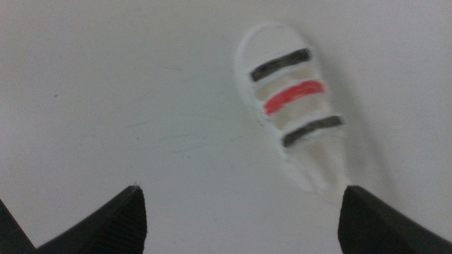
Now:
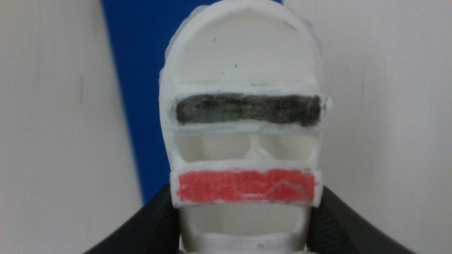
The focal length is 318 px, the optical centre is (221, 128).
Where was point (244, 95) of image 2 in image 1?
moved
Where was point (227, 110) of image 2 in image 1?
moved
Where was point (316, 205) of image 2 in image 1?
on the gripper
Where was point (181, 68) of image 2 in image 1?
moved
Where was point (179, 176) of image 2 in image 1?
moved
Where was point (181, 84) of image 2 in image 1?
moved
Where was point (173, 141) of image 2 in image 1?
moved
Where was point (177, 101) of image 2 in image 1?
moved
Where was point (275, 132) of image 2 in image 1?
moved
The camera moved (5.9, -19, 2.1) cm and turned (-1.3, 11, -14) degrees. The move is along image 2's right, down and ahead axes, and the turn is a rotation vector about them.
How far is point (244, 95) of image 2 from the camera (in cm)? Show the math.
Same point in image 1: it moved, so can't triangulate
Depth by eye ≈ 8.7 cm
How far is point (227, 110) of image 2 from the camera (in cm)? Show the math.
Same point in image 1: it moved, so can't triangulate
Depth by eye ≈ 8.8 cm
